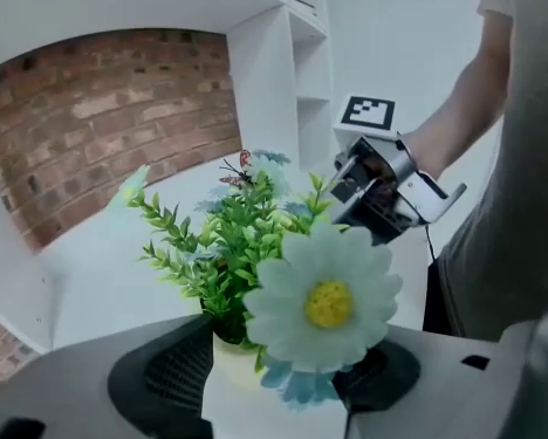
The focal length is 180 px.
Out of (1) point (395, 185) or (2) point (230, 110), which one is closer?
(1) point (395, 185)

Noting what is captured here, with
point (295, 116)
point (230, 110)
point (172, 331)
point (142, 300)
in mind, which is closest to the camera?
point (172, 331)

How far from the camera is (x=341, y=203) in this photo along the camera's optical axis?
0.162 meters

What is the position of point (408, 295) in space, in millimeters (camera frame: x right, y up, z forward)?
(184, -102, 197)

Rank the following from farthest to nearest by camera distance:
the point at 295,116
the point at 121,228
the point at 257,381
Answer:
the point at 295,116
the point at 121,228
the point at 257,381

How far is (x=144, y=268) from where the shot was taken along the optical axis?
0.900ft

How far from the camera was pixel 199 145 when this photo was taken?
57.3 cm

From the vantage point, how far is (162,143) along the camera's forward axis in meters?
0.468

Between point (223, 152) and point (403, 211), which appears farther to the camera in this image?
point (223, 152)

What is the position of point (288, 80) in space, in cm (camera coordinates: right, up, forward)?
(4.2, 37.7, 41.1)

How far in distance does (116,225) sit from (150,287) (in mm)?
252

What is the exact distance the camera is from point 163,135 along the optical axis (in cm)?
46.2

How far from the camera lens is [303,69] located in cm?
59.6

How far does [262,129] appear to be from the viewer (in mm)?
543

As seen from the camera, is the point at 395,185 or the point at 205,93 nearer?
the point at 395,185

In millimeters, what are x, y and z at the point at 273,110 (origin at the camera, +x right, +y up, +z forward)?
(0, 327, 486)

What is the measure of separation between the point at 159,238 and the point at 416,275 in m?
0.491

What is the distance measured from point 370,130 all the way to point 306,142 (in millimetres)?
668

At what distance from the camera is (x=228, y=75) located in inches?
22.25

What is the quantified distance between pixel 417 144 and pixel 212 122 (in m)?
0.636

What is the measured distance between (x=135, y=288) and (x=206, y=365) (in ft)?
0.852

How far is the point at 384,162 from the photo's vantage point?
0.142 meters

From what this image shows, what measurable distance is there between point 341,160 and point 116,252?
480mm
